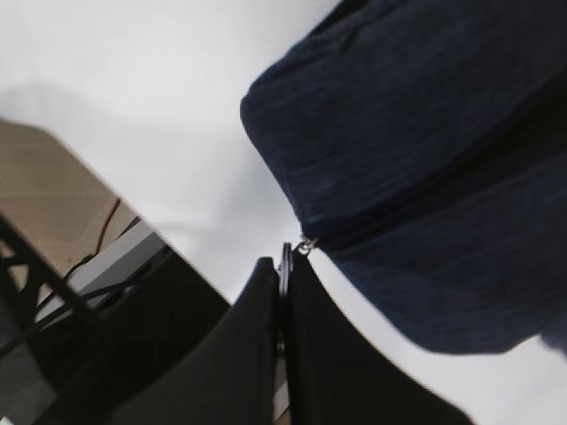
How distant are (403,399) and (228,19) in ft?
1.030

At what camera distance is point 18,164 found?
182.1 centimetres

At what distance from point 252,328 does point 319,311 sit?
0.048ft

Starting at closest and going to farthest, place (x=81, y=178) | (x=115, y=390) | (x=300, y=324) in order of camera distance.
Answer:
(x=300, y=324) < (x=115, y=390) < (x=81, y=178)

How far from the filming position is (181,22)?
333mm

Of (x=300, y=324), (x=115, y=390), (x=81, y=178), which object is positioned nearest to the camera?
(x=300, y=324)

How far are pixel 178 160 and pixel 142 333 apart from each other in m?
0.456

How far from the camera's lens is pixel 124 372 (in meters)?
0.632

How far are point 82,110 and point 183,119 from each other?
9.3 cm

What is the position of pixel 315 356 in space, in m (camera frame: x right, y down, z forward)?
(0.005, 0.027, 0.074)

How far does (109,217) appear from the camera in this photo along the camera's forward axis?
1.763m

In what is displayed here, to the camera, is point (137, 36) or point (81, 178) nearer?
point (137, 36)

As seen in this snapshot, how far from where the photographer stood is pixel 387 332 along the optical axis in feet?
1.065

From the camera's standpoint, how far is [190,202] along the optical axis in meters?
0.353

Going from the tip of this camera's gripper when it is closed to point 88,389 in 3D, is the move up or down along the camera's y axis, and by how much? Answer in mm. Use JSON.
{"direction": "down", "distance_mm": 212}

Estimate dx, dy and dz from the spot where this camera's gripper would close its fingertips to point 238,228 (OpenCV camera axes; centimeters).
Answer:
(-3.6, 0.0, 22.3)

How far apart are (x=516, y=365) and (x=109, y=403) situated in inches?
19.39

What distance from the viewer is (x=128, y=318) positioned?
707 millimetres

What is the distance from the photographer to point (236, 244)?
34.6 cm

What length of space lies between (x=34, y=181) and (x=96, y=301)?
118.6cm

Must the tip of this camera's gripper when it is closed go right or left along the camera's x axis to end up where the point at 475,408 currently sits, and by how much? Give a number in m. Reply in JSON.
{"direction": "right", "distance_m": 0.138}

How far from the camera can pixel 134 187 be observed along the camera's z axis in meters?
0.366

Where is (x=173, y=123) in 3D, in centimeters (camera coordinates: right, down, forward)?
(-8.9, -5.8, 34.7)

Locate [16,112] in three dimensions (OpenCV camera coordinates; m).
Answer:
(-0.239, -0.075, 0.390)

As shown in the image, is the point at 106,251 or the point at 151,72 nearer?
the point at 151,72

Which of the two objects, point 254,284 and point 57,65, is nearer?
point 254,284

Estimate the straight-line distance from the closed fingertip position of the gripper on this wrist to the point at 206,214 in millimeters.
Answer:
238
